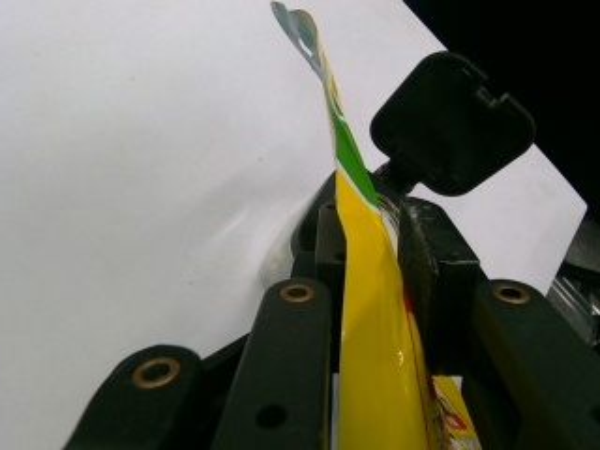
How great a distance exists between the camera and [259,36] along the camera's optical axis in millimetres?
361

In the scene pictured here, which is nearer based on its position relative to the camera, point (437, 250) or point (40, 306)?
point (437, 250)

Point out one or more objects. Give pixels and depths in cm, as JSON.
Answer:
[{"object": "open lid", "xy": [450, 120], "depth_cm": 21.2}, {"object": "bag", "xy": [372, 310], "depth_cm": 8.3}]

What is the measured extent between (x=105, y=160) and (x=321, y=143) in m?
0.162

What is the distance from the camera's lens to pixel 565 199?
435 mm

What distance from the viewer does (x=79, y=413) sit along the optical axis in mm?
227

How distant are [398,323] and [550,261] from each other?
0.390 metres

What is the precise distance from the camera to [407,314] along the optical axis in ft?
0.281

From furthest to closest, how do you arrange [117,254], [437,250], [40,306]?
[117,254] > [40,306] > [437,250]

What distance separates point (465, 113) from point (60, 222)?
0.241 m

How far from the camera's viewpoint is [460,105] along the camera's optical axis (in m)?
0.205

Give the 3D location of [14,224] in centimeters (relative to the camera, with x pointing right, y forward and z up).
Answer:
(-16.3, 24.8, 0.1)

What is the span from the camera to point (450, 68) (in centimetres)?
19.6

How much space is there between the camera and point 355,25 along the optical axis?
41.1 centimetres

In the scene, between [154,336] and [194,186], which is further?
[194,186]

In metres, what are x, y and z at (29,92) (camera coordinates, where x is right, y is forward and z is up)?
(-0.173, 0.277, 0.085)

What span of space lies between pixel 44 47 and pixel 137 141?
0.088m

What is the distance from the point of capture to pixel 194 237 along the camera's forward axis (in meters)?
0.281
